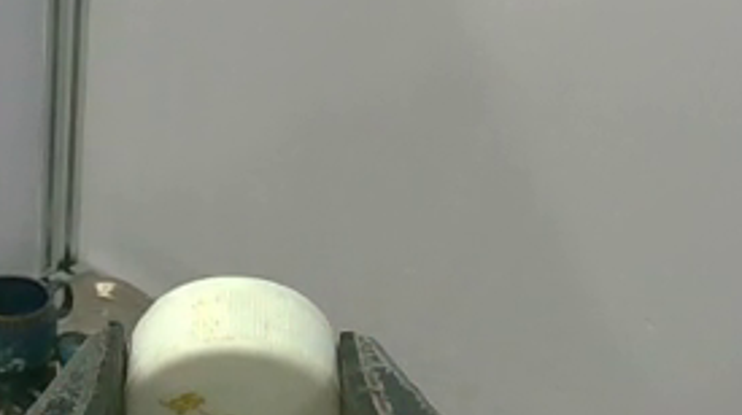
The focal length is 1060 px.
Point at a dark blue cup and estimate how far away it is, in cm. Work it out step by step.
Pixel: (14, 311)
Opposite edges: (7, 373), (20, 276)
Span in the image = sqrt((20 - 7)^2 + (373 - 276)^2) = 98 px
Real span ≈ 8.8 cm
Distance = focal length * real span / span in the image = 1060 * 8.8 / 98 = 95.2 cm
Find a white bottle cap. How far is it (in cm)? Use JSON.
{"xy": [230, 384], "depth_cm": 13.1}
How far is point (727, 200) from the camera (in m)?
0.686
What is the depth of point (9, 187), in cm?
107.7
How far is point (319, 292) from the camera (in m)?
0.941
